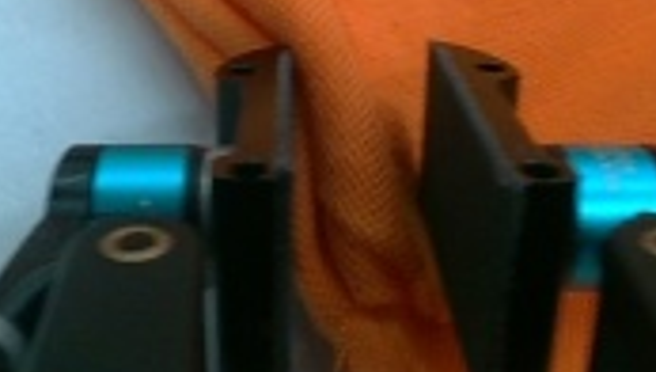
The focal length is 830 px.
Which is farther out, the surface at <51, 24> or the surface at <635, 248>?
In terms of distance to the camera, between the surface at <51, 24> and the surface at <635, 248> the larger belongs to the surface at <51, 24>.
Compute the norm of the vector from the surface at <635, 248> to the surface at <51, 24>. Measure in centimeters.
Going straight from the surface at <635, 248> to the surface at <51, 24> covers 8.7 cm.
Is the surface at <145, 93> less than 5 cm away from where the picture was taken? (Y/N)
N
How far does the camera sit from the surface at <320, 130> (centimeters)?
The z-distance from the camera to the surface at <320, 130> is 9.9 cm.
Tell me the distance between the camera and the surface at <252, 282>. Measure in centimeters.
The distance between the lens and the surface at <252, 282> is 7.7 cm.
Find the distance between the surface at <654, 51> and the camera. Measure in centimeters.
The estimated depth of the surface at <654, 51> from the camera is 12.4 cm.
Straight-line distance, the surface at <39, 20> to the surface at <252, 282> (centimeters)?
Taking depth into account, the surface at <39, 20> and the surface at <252, 282> are 6.6 cm apart.
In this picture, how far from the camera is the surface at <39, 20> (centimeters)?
The depth at the surface at <39, 20> is 12.0 cm.
